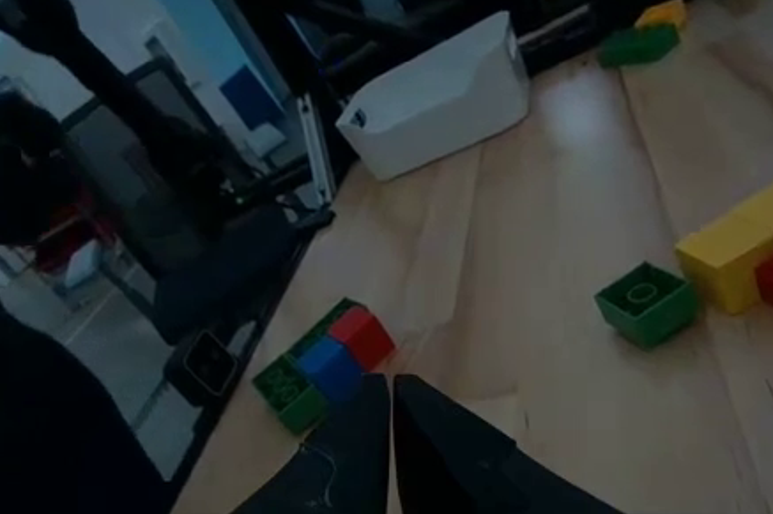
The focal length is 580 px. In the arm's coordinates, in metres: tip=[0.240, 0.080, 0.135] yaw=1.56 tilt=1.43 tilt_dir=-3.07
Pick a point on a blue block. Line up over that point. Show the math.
Blue block: pixel (326, 364)
Going straight down, the gripper lands: below the image
Offset right in the image ≈ -0.098 m
Offset up in the image ≈ 0.218 m
Image right, in the arm's axes = (cos(yaw), sin(yaw)) = (cos(1.56), sin(1.56)) = (0.011, 1.000)
Image up, in the arm's axes = (-sin(yaw), cos(yaw)) = (-1.000, 0.011)
Move = offset right × image right + offset up × image up = -0.098 × (0.011, 1.000) + 0.218 × (-1.000, 0.011) = (-0.219, -0.096) m
Goal = tip + move = (0.240, 0.080) + (-0.219, -0.096) = (0.021, -0.016) m
Distance to move = √((-0.219)² + (-0.096)²) = 0.239 m
Already lined up (within 0.02 m)? 0.239 ≥ 0.02, so no
